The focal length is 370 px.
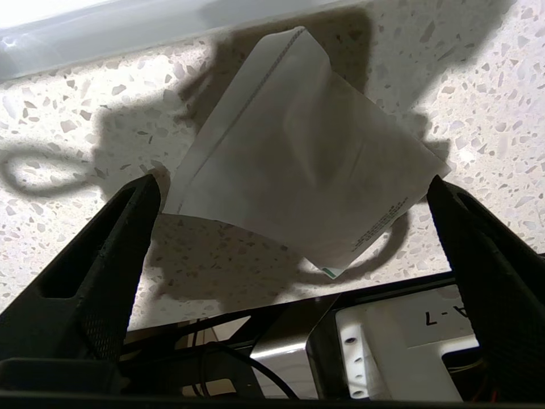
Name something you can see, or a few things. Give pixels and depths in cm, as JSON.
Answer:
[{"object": "white sachet", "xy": [305, 153], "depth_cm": 12.2}]

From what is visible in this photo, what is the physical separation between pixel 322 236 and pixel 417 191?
0.040 metres

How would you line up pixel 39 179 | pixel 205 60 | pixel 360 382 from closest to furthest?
pixel 205 60 < pixel 39 179 < pixel 360 382

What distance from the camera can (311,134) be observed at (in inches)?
4.71

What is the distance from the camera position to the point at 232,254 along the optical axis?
165mm

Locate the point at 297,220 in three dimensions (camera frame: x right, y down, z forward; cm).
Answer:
(0.9, 0.6, 13.6)

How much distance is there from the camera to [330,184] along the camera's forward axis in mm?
130

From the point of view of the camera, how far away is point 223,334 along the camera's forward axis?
330 millimetres

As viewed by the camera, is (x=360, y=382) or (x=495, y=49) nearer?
(x=495, y=49)

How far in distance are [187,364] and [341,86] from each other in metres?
0.289

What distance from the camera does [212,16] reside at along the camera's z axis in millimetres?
122

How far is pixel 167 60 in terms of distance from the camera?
4.60 inches

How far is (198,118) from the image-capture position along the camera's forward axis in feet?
0.419

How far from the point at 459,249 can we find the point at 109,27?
0.133 metres

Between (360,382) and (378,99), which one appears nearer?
(378,99)

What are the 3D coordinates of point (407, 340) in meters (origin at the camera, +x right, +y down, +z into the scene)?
(0.108, 0.109, 0.296)

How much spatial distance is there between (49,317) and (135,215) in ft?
0.139

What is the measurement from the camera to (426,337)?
0.295m
